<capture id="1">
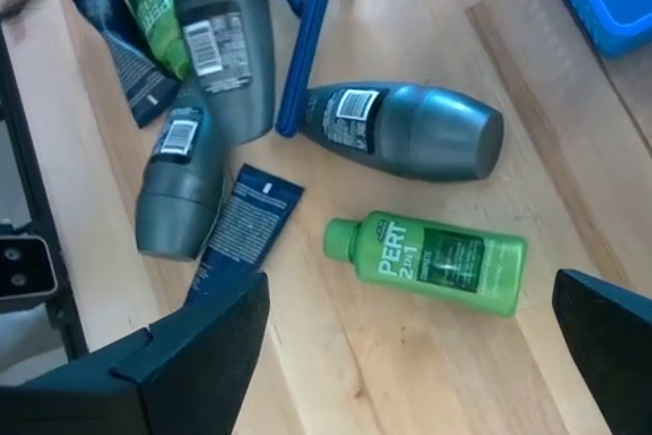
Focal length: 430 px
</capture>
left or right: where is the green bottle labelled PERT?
Right
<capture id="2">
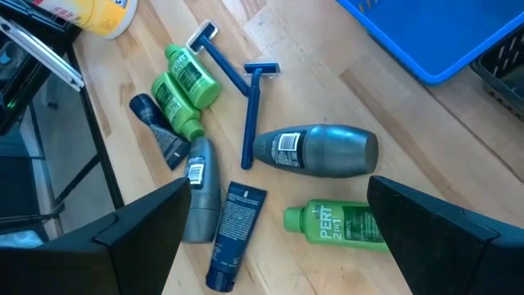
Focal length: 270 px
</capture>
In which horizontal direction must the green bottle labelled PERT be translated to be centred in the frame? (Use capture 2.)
Right
